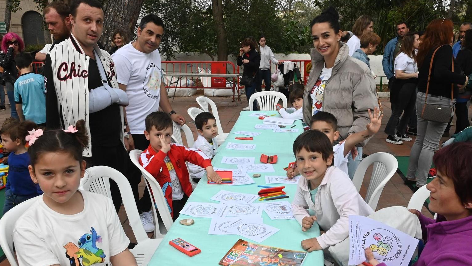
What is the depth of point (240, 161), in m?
3.131
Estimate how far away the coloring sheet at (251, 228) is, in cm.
198.9
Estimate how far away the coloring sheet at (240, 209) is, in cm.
220.5
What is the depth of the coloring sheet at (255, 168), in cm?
296.5
